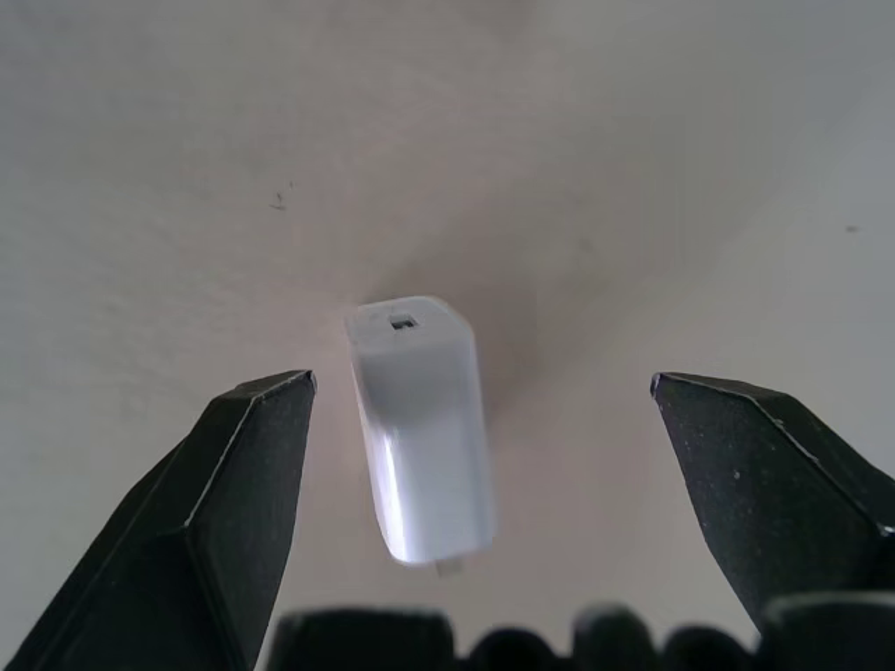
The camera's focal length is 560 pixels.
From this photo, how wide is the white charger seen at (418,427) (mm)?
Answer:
24 mm
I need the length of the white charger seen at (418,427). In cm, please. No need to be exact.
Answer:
6 cm
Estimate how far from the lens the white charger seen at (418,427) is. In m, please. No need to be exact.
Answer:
0.10 m
